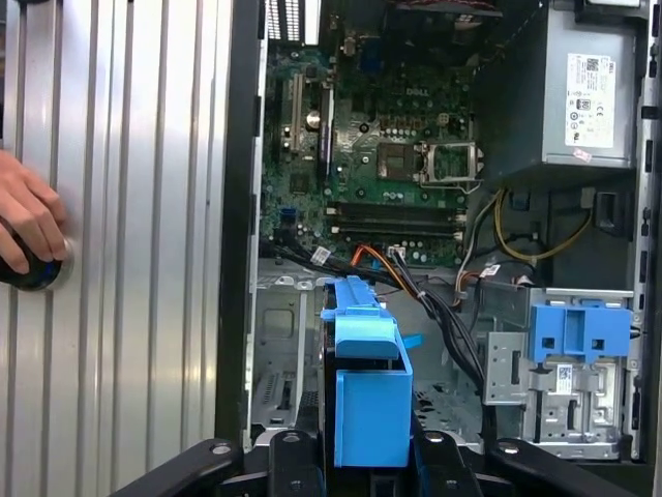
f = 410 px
Operator: Tell me how far into the scene the table at 136,207 sits, measured from the camera. Answer in a sentence.
Robot: The table at 136,207 lies at roughly 0.478m from the camera.
Operator: Would you say the knob at 31,271 is behind pixel 470,472, depth-wise, from the camera's view? True or false?
Robot: True.
Operator: Would you say pixel 479,434 sits under 0.2m away from the camera? True or false?
Robot: False.
Operator: How far back from the lens is pixel 159,382? Answer in a sentence.
Robot: Pixel 159,382 has a depth from the camera of 0.481m.
Operator: Find the distance between pixel 600,472 and the camera. Answer in a sentence.
Robot: The depth of pixel 600,472 is 0.334m.
Operator: what depth is pixel 595,418 at
Answer in a sentence.
Robot: From the viewpoint of this photo, pixel 595,418 is 0.340m away.
Operator: how far is the table at 136,207 from the knob at 31,271 in real life
Answer in a sentence.
Robot: In the real scene, the knob at 31,271 and the table at 136,207 are separated by 0.125m, point to point.
